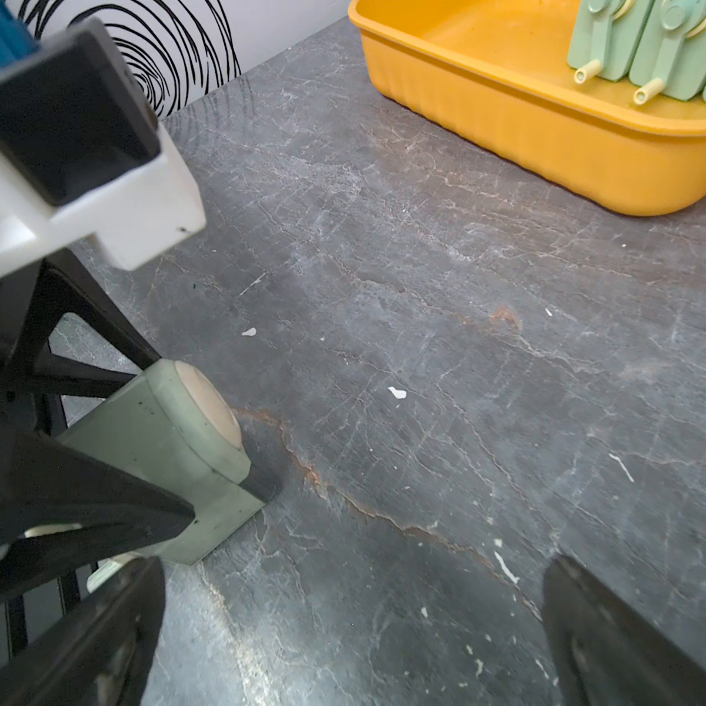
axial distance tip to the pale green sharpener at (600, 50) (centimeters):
32.5
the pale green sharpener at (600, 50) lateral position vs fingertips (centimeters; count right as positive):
19.9
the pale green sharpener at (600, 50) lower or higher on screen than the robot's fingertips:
higher
